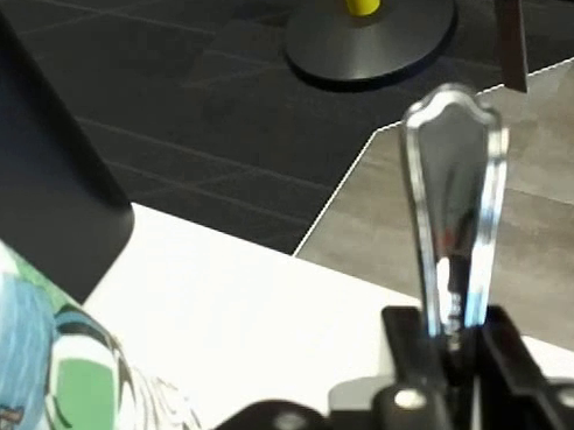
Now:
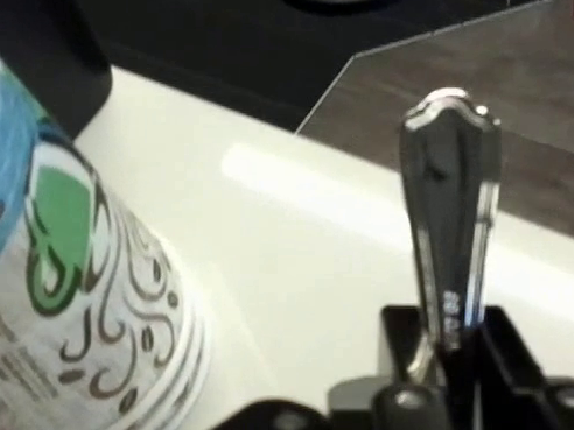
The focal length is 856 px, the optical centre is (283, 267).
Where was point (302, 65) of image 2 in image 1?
[325, 143]
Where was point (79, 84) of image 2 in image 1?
[98, 226]
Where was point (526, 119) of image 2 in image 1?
[555, 182]
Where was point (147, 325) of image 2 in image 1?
out of view
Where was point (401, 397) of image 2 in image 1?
on the gripper
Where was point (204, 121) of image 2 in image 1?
[228, 256]
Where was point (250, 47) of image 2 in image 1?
[272, 128]
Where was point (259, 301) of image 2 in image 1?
out of view
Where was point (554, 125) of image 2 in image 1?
out of view
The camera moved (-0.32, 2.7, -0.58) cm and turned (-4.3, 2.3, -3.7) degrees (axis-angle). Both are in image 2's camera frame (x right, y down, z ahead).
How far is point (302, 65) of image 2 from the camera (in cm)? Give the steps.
In image 1: (325, 143)
Lens distortion: small
Corrected for the turn = (325, 143) rotated by (4.3, -2.3, 3.7) degrees = (301, 79)
Parallax in y = 79 - 65 = 14 px
Pixels from centre = 79 - 267 = -188 px
Depth = (focal length * move down - pixels from centre * move ahead) / parallax = (856 * 2.7 - (-188) * (-0.58)) / 14 = (2311.2 - 109.04) / 14 = 2202.16 / 14 = 157.3 cm
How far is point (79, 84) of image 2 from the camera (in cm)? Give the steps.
In image 1: (98, 226)
Lens distortion: small
Corrected for the turn = (98, 226) rotated by (4.3, -2.3, 3.7) degrees = (65, 147)
Parallax in y = 147 - 84 = 63 px
Pixels from centre = 147 - 267 = -120 px
Depth = (focal length * move down - pixels from centre * move ahead) / parallax = (856 * 2.7 - (-120) * (-0.58)) / 63 = (2311.2 - 69.6) / 63 = 2241.6 / 63 = 35.6 cm
